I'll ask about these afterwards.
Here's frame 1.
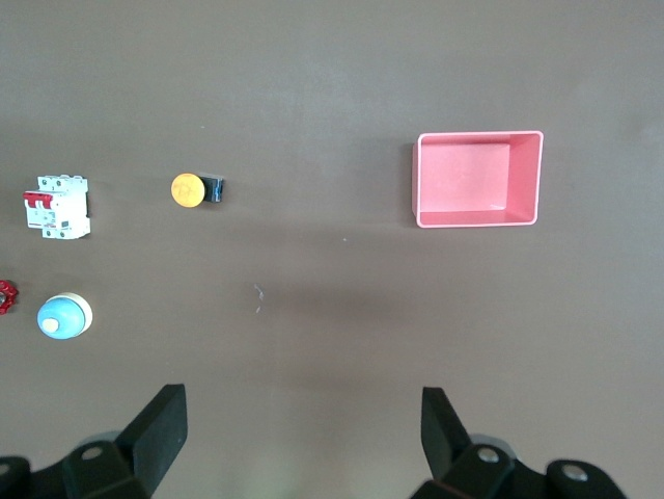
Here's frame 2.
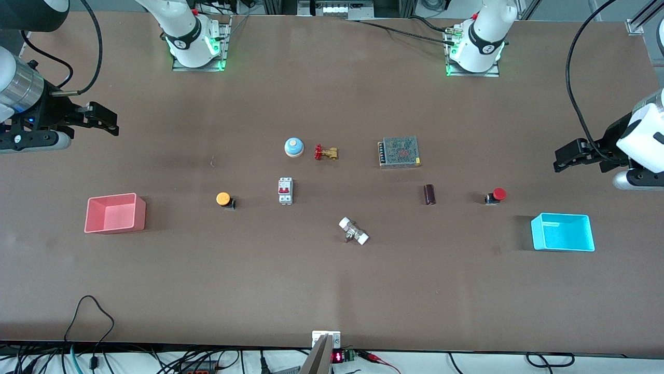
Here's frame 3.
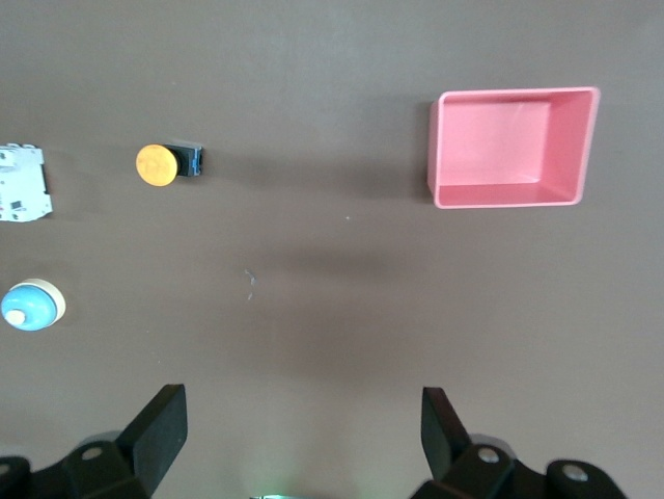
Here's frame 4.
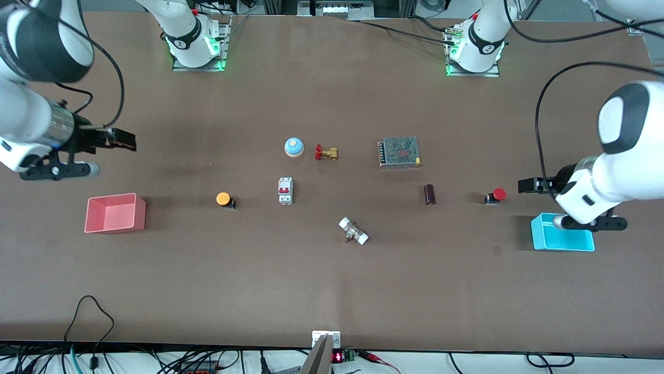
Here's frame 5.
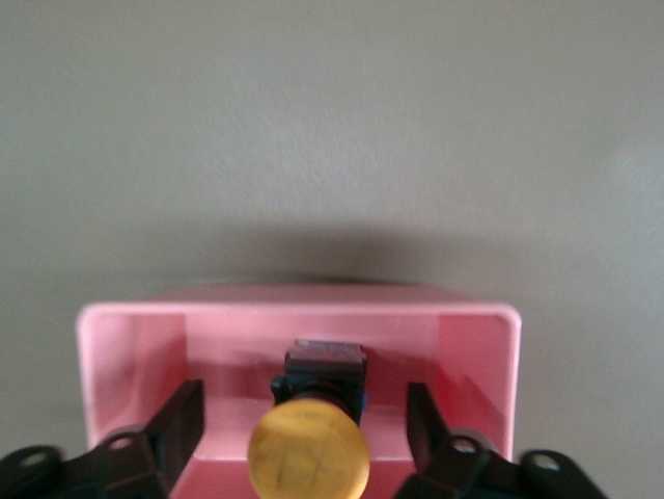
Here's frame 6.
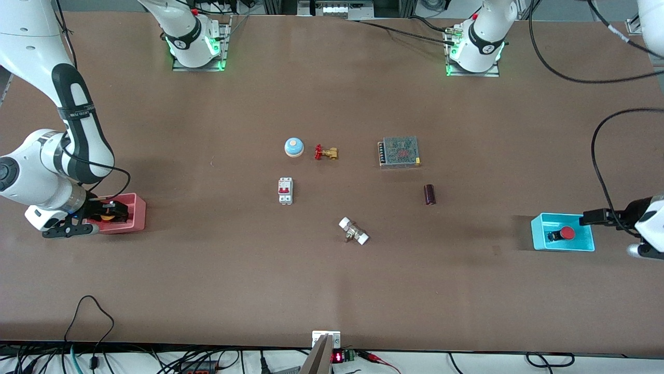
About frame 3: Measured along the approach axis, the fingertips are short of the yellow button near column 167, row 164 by 23.1 centimeters.
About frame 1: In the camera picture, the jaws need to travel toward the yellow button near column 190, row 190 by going up.
